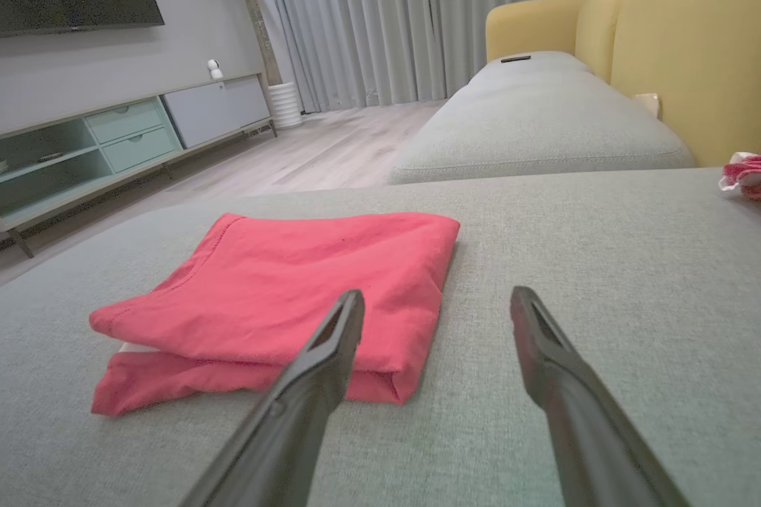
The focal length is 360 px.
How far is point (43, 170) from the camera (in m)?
1.58
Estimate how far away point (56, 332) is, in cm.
29.3
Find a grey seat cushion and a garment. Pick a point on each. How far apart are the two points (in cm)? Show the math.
Grey seat cushion: at (538, 120), depth ≈ 72.1 cm
Garment: at (229, 317), depth ≈ 21.7 cm
Difference across the image ≈ 46.7 cm
Depth difference = 72.1 − 21.7 = 50.4 cm
Straight-line distance = √(difference across the image² + depth difference²) = √(46.7² + 50.4²) = 68.7 cm
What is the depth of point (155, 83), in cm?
234.7
